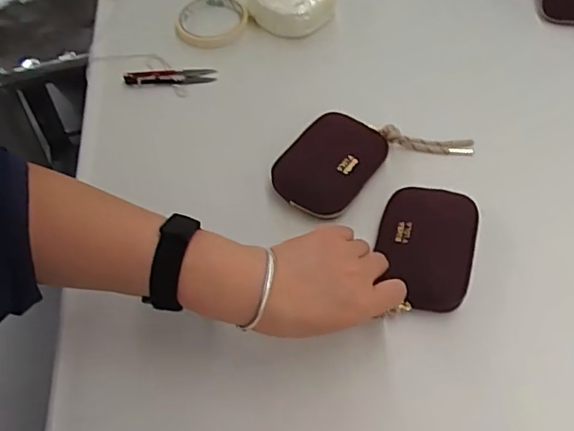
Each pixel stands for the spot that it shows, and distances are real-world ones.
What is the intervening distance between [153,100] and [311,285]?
35.5 centimetres

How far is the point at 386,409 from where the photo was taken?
537 millimetres

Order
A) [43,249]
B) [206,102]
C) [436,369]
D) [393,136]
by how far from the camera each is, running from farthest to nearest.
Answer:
[206,102]
[393,136]
[436,369]
[43,249]

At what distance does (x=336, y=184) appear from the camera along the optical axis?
0.534 meters

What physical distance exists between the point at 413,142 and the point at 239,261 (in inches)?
10.55

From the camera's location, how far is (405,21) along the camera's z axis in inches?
32.44

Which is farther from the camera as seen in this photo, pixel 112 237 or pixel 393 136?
pixel 393 136

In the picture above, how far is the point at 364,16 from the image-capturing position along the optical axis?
2.858 ft

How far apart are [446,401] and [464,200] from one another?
186 mm

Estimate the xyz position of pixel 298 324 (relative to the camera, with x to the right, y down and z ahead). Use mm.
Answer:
(8, 78, 401)

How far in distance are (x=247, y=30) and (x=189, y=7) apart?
0.285 ft

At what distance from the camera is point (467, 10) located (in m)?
0.768

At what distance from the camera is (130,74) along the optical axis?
647 millimetres

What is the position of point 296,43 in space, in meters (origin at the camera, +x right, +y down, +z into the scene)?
(0.011, -0.210, 0.683)

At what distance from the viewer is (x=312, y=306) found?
15.68 inches

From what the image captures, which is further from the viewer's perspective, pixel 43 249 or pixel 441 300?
pixel 441 300

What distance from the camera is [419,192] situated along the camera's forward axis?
52.5 cm

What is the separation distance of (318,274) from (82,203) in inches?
6.96

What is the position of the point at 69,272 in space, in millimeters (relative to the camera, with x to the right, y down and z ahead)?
(-158, 41, 406)

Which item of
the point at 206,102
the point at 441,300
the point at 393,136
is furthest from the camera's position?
the point at 206,102

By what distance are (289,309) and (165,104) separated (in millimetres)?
349

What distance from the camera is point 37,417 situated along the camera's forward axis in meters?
0.545

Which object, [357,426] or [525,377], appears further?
[357,426]
